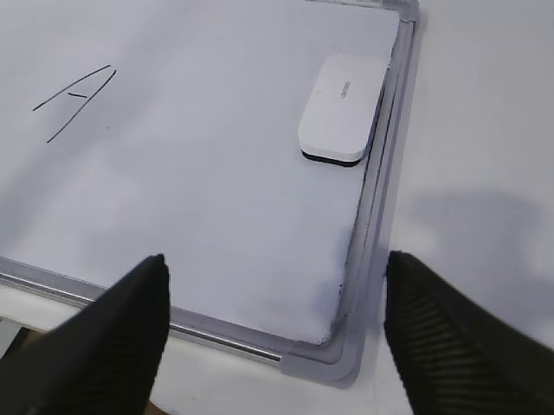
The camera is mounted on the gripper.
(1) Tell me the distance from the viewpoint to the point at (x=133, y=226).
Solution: 348 mm
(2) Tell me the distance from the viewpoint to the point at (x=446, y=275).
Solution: 315 mm
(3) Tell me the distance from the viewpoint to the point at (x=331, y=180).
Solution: 366 mm
